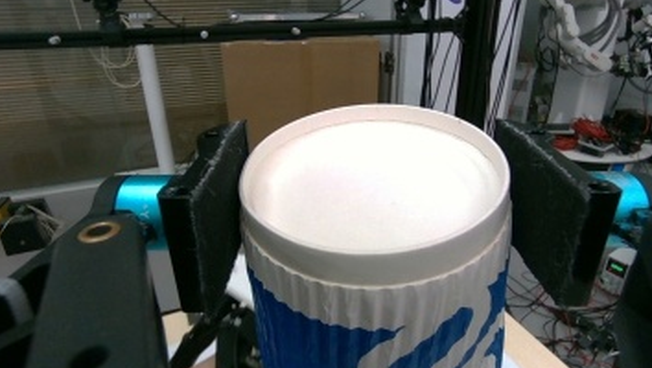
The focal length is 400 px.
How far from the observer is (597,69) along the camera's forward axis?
235.0 cm

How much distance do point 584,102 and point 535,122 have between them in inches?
13.02

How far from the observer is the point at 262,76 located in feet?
5.75

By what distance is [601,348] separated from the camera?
1.35 metres

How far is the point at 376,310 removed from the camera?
0.07 m

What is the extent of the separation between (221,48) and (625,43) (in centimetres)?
267.5

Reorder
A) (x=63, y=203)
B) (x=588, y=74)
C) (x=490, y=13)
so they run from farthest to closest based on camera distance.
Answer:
(x=588, y=74) → (x=63, y=203) → (x=490, y=13)

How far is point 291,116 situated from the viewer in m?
1.84

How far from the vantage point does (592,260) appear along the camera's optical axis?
75 mm

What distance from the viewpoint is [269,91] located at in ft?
5.85

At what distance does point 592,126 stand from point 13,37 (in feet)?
9.61

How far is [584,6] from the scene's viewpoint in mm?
2380

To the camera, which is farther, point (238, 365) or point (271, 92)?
point (271, 92)

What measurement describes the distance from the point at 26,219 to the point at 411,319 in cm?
213.3

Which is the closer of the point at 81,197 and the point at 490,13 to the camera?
the point at 490,13

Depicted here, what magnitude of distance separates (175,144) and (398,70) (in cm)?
131.2

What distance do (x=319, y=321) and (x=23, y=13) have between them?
2432 millimetres

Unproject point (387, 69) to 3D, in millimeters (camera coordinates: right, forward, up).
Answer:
(306, 1948, 569)

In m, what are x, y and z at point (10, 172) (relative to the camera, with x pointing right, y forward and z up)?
(-1.700, 2.197, 0.066)

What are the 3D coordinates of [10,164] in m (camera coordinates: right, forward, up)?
(-1.689, 2.181, 0.105)

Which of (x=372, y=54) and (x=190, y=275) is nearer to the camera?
(x=190, y=275)

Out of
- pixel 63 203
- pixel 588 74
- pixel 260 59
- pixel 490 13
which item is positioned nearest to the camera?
pixel 490 13

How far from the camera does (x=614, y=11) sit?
234.9 centimetres
